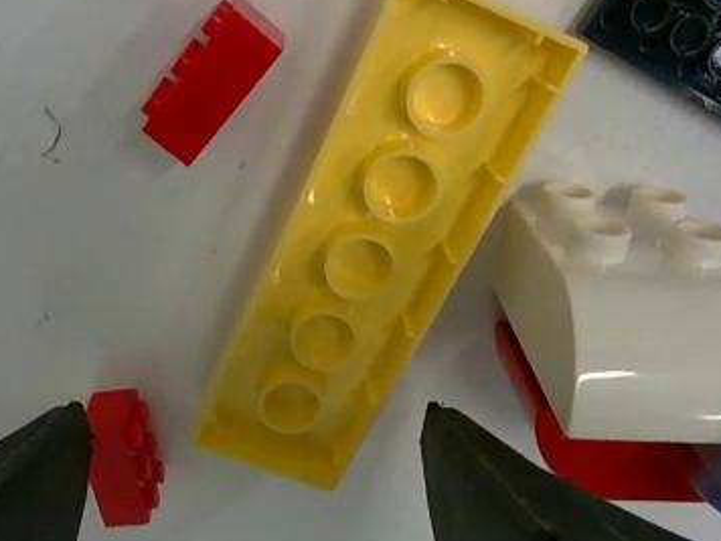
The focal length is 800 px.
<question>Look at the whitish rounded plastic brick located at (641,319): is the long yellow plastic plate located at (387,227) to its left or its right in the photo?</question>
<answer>Left</answer>
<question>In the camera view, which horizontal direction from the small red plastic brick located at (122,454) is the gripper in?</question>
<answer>Right</answer>
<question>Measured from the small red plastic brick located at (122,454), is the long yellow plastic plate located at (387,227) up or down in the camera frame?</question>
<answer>Up</answer>
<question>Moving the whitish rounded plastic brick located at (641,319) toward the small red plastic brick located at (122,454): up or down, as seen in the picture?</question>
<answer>Down</answer>
